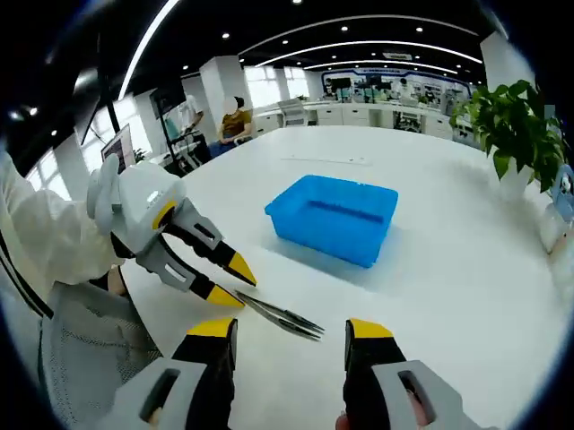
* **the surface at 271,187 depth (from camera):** 43.9 cm
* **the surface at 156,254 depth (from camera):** 15.0 cm
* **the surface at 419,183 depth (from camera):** 34.9 cm
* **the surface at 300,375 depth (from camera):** 13.8 cm
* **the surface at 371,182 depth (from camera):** 38.1 cm
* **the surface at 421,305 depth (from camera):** 16.2 cm
